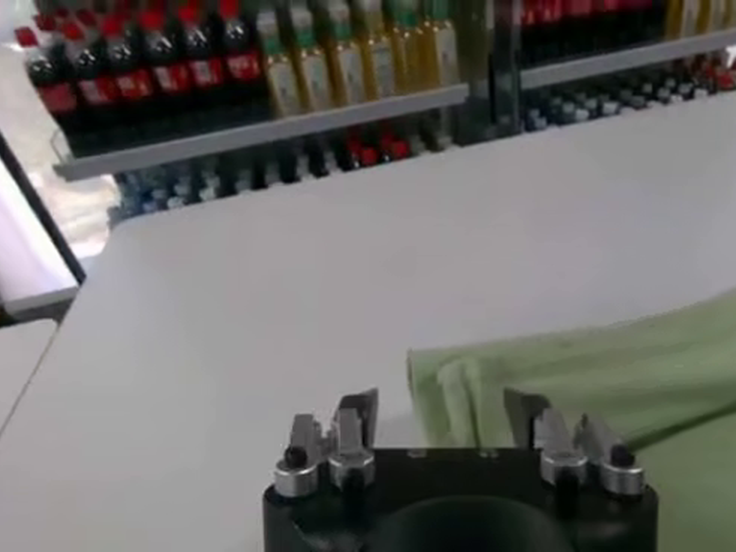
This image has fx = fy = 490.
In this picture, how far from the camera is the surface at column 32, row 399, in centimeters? 39.5 centimeters
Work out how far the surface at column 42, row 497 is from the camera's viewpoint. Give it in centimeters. 32.1 centimeters
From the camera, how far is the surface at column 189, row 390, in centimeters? 37.3 centimeters
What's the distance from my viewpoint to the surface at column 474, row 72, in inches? 41.9 inches
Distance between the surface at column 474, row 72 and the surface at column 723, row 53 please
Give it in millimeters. 915 millimeters
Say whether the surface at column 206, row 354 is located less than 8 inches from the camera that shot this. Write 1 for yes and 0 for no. 0
